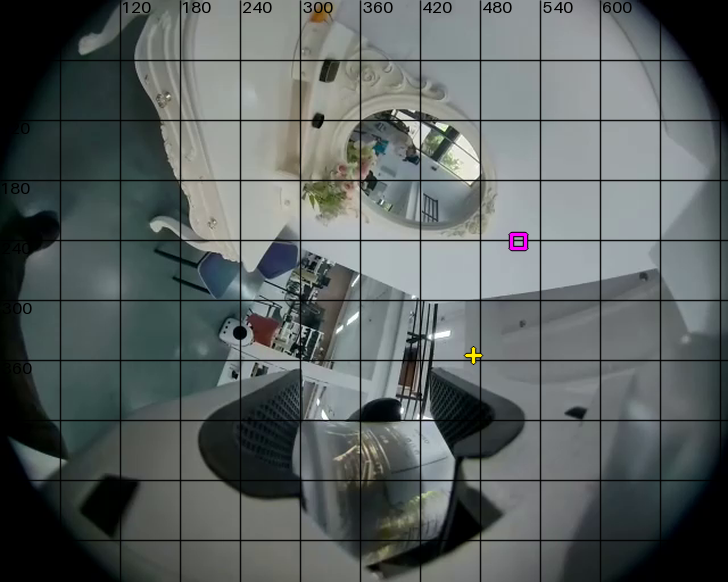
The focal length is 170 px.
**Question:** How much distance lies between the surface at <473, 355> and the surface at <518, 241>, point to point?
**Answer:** 462 cm

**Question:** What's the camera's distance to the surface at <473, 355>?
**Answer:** 415 cm

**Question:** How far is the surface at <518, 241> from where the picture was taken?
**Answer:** 67 cm

